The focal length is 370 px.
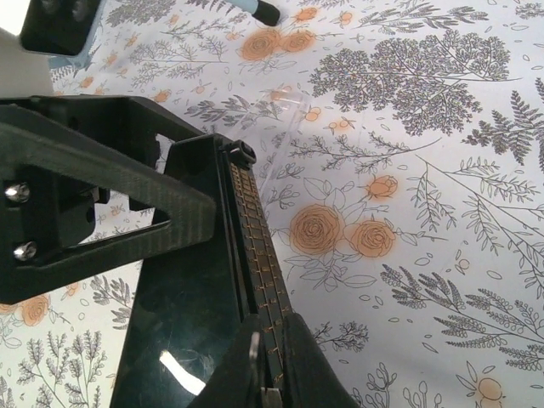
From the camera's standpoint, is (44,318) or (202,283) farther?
(44,318)

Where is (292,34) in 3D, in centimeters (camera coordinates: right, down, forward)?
(2.1, -17.1, 36.9)

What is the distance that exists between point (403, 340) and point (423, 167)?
0.12 metres

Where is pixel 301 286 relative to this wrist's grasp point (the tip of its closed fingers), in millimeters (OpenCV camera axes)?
(18, 21, 151)

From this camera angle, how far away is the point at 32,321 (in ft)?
1.02

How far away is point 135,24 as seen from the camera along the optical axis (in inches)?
19.18

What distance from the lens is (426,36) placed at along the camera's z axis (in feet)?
1.02

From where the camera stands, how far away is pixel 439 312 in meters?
0.21

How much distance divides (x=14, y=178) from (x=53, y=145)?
0.72 inches

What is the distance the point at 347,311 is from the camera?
0.23m

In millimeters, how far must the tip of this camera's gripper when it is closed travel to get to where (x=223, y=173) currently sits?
86

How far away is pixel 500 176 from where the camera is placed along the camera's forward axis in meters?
0.23

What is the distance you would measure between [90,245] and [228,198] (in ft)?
0.18

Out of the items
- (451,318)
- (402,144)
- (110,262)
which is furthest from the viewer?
(402,144)

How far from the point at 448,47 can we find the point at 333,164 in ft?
0.45

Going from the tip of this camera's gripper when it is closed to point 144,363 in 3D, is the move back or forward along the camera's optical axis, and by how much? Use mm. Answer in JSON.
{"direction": "forward", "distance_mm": 34}

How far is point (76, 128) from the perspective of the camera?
16.8cm

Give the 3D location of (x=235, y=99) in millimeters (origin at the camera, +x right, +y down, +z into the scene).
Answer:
(-35, -101, 353)

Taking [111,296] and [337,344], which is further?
[111,296]

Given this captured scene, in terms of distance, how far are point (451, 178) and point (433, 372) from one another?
0.12m

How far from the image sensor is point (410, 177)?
0.26m

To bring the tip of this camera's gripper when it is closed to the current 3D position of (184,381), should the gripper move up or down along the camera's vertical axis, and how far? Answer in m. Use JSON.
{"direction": "down", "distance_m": 0.025}

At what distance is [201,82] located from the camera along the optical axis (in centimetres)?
38.2

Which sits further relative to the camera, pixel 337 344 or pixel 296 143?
pixel 296 143

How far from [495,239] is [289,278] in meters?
0.13

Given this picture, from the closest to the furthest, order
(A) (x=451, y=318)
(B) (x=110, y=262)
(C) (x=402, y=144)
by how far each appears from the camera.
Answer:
(B) (x=110, y=262) → (A) (x=451, y=318) → (C) (x=402, y=144)

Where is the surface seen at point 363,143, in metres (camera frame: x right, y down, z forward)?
(0.070, -0.047, 0.282)
